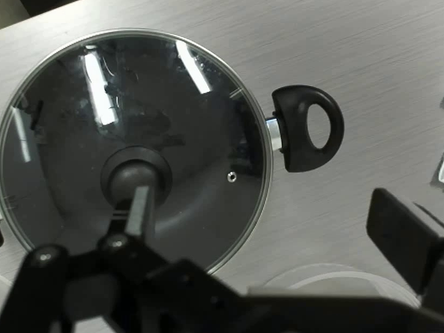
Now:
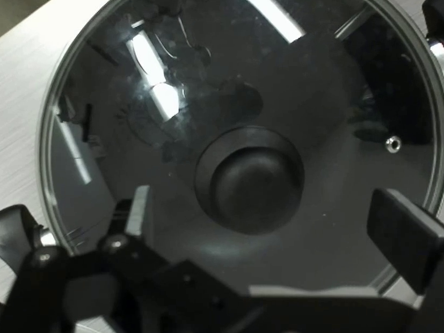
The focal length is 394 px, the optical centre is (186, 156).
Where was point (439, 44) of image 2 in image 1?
[274, 121]
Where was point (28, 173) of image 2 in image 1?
out of view
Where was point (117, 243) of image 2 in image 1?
on the gripper
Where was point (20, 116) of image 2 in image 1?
out of view
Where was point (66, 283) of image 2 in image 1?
on the gripper
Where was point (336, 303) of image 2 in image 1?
on the gripper
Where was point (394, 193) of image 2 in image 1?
on the gripper
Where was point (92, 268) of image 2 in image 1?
on the gripper
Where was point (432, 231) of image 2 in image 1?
on the gripper
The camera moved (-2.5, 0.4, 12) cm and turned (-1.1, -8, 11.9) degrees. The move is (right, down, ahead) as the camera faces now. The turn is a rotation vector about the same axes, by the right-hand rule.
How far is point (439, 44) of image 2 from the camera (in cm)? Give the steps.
In image 1: (274, 121)
Lens distortion: small
Corrected for the turn = (274, 121) rotated by (1.1, 8, -11.9) degrees = (323, 88)
Disparity in x = 323 − 439 = -116 px
Pixels from centre = 323 − 186 = 137 px
Depth = (focal length × move right − pixels from centre × move ahead) ÷ disparity = (394 × (-2.5) − 137 × 12) ÷ (-116) = (-985 − 1644) ÷ (-116) = -2629 ÷ (-116) = 22.7 cm
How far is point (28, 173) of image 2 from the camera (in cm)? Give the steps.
In image 1: out of view, so can't triangulate
Depth by eye ≈ 35.9 cm
